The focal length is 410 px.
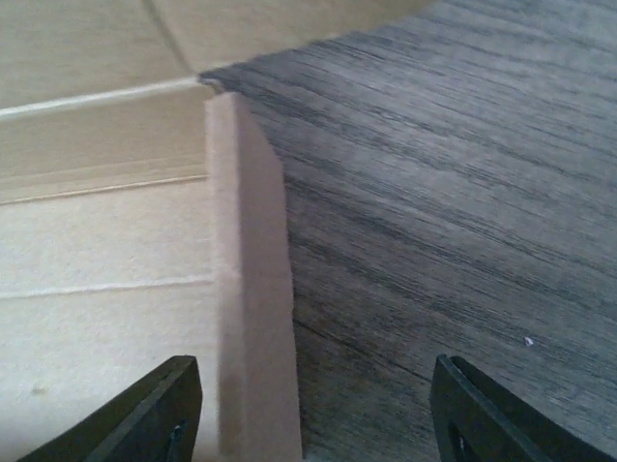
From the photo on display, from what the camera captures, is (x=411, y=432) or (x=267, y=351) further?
(x=411, y=432)

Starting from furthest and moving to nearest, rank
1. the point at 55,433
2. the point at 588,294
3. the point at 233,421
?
the point at 55,433, the point at 588,294, the point at 233,421

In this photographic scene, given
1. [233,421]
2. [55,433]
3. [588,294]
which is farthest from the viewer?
[55,433]

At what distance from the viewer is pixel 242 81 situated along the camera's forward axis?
13.2cm

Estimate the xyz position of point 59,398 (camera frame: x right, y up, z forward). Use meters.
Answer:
(-0.082, -0.055, 0.132)

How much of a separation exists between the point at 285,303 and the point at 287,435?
1.31 inches

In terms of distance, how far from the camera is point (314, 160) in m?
0.126

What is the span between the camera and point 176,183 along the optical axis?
13.2 centimetres

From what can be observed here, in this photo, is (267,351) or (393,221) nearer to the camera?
(267,351)

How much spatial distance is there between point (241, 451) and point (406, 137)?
0.308 feet

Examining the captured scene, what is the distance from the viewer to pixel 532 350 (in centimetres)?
11.0

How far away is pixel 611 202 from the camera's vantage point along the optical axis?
111 millimetres

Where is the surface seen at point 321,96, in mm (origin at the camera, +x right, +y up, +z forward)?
(4, 42, 127)

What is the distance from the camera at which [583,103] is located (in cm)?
11.4

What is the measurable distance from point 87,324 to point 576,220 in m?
0.152

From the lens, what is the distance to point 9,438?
13.3cm

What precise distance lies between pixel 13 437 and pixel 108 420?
103 millimetres

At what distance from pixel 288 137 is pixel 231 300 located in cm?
7.0

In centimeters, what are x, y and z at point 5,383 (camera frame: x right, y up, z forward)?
(-10.3, -5.2, 13.5)

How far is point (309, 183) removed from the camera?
0.411 feet

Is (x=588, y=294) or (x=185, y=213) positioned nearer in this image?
(x=588, y=294)

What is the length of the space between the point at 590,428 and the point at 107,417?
11.8 centimetres

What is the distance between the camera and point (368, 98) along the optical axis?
0.125 meters
